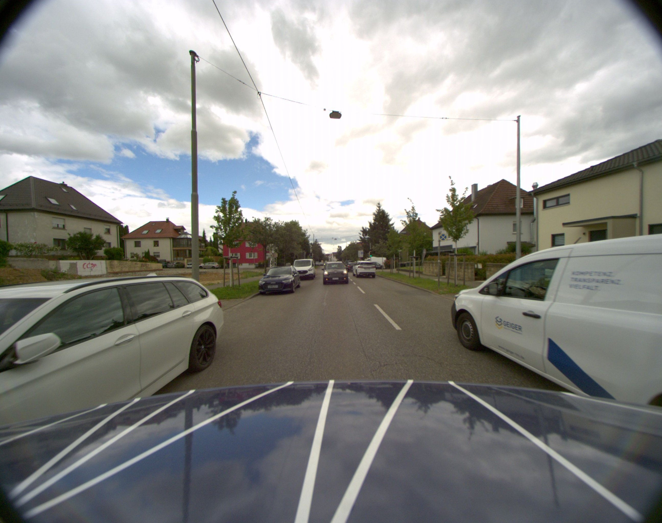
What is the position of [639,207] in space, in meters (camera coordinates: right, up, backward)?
(17.58, 3.23, -13.30)

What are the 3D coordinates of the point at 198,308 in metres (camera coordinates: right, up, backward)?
(-2.18, -0.72, -3.79)

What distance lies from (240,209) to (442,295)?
1100cm

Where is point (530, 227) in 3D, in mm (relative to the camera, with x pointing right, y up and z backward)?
(22638, 4159, -26588)

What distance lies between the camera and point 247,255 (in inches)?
2273

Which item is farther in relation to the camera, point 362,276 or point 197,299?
point 362,276

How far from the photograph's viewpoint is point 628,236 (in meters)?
13.5

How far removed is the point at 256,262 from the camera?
5785 centimetres

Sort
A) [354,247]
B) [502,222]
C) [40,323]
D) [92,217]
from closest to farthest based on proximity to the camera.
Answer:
[40,323] → [502,222] → [92,217] → [354,247]

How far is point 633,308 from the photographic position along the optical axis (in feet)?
6.07

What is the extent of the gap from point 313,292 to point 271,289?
2.49m

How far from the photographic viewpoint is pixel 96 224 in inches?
1416

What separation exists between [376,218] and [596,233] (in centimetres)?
4307

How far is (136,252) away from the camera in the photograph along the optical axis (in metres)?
58.0

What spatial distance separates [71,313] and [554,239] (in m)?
25.6

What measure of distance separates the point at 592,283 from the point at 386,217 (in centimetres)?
5309

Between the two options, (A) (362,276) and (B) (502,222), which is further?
(B) (502,222)

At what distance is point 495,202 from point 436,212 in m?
20.8

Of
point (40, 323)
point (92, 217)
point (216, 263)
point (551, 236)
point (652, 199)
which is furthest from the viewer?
point (216, 263)

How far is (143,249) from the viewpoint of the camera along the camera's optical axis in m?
57.9

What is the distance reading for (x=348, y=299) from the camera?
10245mm

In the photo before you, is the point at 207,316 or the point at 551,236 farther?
the point at 551,236

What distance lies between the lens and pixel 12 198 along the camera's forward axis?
2953 centimetres
